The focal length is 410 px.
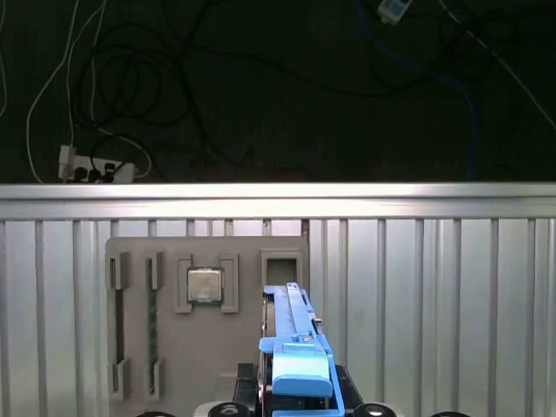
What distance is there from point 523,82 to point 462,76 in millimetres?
191

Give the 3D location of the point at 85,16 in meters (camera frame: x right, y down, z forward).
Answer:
(-0.594, -0.594, 1.271)

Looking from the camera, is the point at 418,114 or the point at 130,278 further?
the point at 418,114

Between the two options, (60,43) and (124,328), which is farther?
(60,43)

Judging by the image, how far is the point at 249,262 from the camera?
41.8cm

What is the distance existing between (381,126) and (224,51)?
534 mm

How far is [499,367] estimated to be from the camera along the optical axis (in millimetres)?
434

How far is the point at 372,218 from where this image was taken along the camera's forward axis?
433 mm

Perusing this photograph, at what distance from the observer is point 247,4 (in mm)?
1273

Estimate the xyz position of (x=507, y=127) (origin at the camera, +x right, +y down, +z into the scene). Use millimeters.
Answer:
(717, -252, 1293)

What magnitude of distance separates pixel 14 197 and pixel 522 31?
1.448 metres

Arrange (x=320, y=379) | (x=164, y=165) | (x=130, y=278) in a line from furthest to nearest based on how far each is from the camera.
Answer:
(x=164, y=165), (x=130, y=278), (x=320, y=379)

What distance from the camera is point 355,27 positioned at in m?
1.279

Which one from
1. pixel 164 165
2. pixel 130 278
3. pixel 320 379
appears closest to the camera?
pixel 320 379

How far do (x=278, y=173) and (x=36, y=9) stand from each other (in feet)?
2.967

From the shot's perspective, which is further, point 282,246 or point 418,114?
point 418,114

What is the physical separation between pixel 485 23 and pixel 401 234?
1.160m

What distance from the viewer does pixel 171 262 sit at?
1.351 feet

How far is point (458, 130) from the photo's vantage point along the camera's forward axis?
1.290 metres

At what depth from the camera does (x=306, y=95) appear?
1.277 meters

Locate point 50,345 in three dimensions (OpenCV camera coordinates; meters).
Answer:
(-0.242, 0.146, 0.424)

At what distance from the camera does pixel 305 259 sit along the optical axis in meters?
0.419

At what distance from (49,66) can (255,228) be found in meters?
1.180
